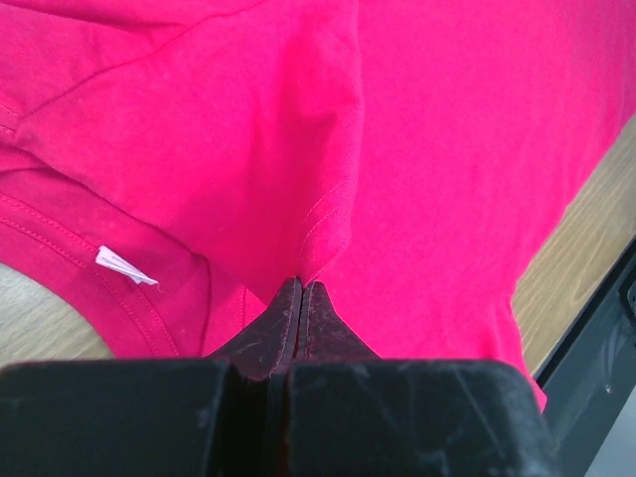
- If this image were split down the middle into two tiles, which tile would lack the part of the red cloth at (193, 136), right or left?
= right
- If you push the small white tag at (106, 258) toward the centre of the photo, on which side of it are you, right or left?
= left
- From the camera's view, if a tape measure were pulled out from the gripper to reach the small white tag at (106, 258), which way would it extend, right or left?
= left
